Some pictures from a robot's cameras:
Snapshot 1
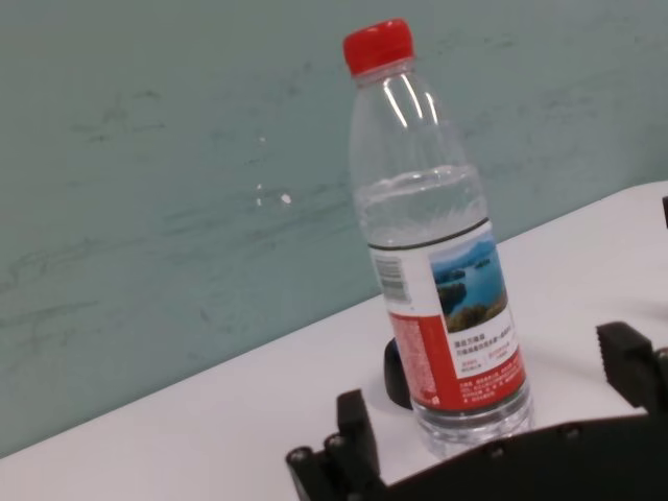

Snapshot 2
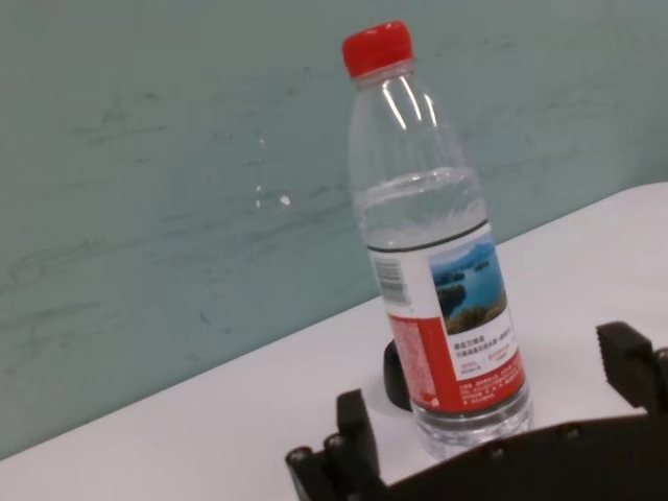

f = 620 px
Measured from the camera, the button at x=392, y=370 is 16 inches away.
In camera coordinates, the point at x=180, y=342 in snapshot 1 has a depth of 22 inches.
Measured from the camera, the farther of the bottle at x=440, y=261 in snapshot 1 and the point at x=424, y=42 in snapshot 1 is the point at x=424, y=42 in snapshot 1.
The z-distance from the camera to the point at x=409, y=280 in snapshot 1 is 12 inches.
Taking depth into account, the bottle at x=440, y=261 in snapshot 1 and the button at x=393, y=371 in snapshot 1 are 5 inches apart.
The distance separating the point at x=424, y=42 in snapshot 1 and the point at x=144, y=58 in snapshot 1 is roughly 11 inches.
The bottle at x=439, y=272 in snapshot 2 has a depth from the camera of 12 inches.
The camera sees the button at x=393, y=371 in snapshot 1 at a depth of 16 inches.
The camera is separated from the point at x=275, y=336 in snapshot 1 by 23 inches.
